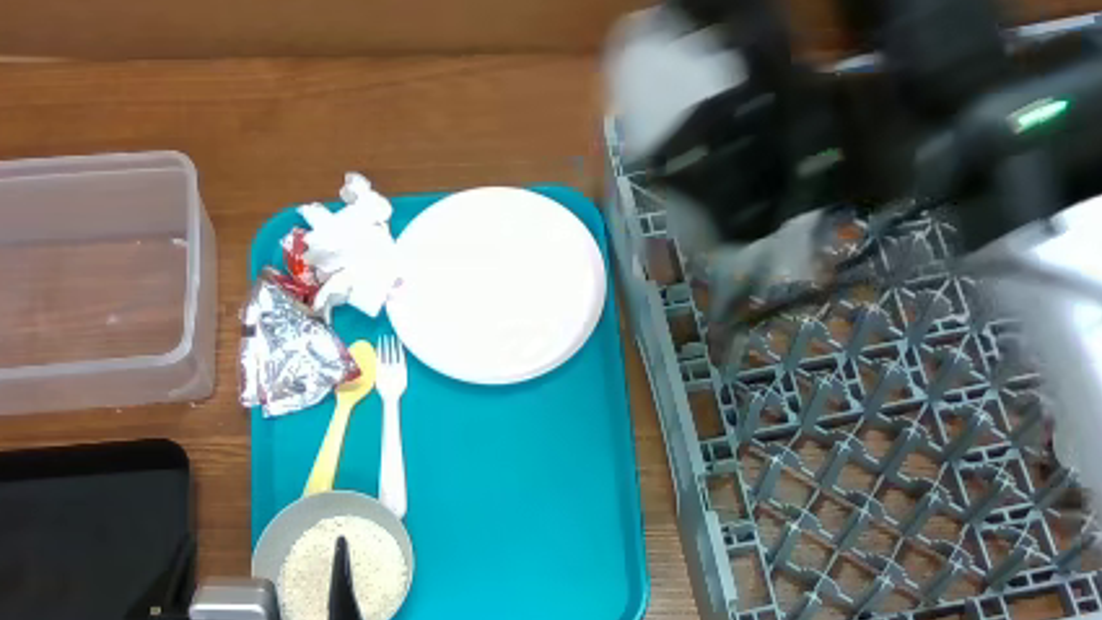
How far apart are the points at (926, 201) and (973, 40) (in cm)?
7.2
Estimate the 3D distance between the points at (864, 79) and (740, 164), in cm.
6.7
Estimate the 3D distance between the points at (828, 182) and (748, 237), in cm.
4.5
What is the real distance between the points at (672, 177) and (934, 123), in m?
0.219
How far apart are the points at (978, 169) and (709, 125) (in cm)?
15.2
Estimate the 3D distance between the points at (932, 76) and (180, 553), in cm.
51.9
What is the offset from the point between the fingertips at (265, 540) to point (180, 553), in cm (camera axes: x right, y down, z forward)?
-4.8, 0.7, -2.1
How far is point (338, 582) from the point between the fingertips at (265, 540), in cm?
6.7
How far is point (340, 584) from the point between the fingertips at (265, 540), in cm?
6.9
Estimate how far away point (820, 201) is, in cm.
56.4
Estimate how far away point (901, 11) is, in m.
0.481
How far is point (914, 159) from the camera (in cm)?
45.3
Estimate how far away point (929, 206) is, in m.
0.454
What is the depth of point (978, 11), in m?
0.465
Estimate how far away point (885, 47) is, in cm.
49.2
